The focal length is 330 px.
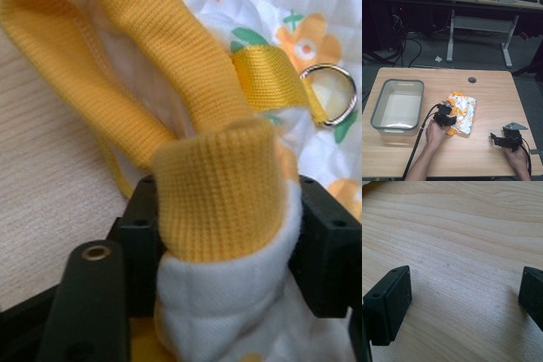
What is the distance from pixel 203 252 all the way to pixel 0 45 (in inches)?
4.88

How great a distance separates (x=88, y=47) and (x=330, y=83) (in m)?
0.09

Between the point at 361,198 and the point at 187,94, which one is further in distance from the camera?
the point at 361,198

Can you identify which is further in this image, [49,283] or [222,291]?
[49,283]

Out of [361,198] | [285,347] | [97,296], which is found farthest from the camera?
[361,198]

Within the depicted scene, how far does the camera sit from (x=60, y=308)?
0.176ft

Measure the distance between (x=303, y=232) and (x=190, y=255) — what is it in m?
0.03

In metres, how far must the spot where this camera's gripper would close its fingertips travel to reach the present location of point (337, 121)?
0.05

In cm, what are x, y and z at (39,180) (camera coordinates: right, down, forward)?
(-4.8, 0.0, 11.4)

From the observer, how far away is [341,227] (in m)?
0.07

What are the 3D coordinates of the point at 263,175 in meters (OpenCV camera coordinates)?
(0.015, -0.001, 0.060)

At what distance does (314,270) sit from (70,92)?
75 mm

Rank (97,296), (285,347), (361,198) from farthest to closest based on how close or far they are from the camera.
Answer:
1. (361,198)
2. (285,347)
3. (97,296)

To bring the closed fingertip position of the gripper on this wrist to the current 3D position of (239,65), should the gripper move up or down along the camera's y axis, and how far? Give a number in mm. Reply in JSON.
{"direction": "up", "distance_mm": 42}

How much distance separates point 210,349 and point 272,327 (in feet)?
0.07

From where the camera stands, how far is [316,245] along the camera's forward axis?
7.3cm

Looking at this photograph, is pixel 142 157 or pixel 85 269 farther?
pixel 142 157

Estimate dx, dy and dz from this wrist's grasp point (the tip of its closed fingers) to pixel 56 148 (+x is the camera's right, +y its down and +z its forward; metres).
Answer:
(-0.058, -0.019, 0.006)

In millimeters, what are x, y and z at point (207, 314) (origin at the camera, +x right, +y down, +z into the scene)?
(5, 27, 67)

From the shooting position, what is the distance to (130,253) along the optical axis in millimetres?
72

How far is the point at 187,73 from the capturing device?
74mm

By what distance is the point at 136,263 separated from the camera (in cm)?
7.2

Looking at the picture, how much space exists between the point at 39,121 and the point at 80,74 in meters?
0.04

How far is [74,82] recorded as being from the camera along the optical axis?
0.09 m

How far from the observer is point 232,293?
6.4 centimetres

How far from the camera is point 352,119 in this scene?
117 millimetres

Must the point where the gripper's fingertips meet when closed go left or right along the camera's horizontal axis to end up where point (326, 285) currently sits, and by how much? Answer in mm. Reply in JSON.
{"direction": "right", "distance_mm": 19}
